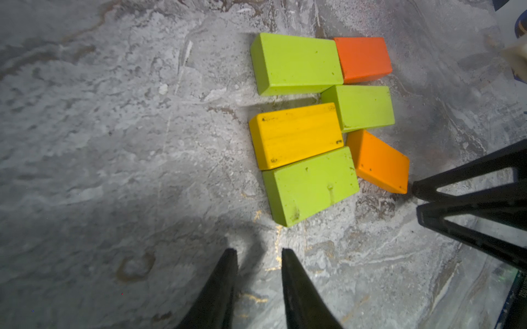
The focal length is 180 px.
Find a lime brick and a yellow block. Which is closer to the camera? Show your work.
Lime brick: pixel (363, 103), depth ≈ 12.9 cm
Yellow block: pixel (295, 134), depth ≈ 10.3 cm
Depths: 10.3 < 12.9
Closer to the camera: yellow block
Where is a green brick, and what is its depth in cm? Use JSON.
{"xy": [295, 63], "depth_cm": 10.8}
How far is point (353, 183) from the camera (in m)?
0.117
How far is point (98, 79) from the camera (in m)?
0.080
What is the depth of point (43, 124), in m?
0.071
